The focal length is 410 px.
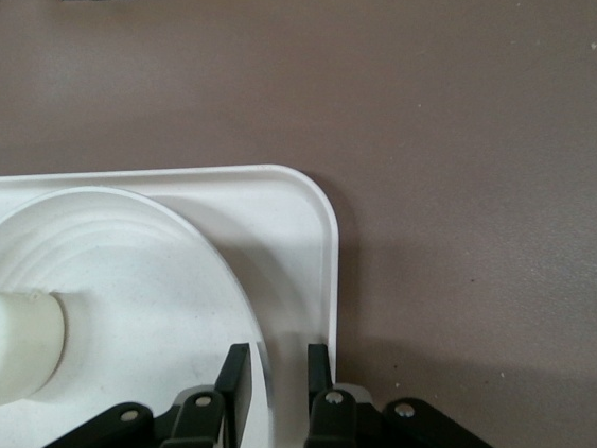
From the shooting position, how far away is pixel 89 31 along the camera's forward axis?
0.25 meters

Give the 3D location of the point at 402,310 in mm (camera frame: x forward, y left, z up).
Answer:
(173, -44, -36)

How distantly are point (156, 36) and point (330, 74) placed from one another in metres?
0.11

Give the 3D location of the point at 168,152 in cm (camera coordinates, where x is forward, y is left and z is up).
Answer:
(21.8, 6.9, 3.8)

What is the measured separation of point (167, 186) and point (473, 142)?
0.15 metres

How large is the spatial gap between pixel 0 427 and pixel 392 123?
9.98 inches

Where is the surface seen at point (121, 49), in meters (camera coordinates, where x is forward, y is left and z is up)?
(0.237, 0.103, 0.102)

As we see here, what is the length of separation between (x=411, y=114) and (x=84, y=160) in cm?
18.2

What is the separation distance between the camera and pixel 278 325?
18.3 centimetres

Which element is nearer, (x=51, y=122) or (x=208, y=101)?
(x=208, y=101)

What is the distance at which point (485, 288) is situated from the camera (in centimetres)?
16.5

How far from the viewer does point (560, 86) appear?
6.53 inches

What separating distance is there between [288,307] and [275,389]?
0.04m

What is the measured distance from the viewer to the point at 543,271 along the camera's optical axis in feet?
0.52

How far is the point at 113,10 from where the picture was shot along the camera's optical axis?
24.3cm

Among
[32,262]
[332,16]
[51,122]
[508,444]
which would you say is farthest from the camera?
[51,122]

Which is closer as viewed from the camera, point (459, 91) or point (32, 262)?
point (459, 91)

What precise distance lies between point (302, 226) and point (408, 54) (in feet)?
0.30

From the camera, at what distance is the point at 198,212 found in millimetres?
203

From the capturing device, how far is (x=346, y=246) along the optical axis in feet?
0.60

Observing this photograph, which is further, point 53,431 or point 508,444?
point 53,431

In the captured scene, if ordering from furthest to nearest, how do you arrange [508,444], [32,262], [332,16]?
[32,262] → [332,16] → [508,444]

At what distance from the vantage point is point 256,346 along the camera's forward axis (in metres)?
0.18
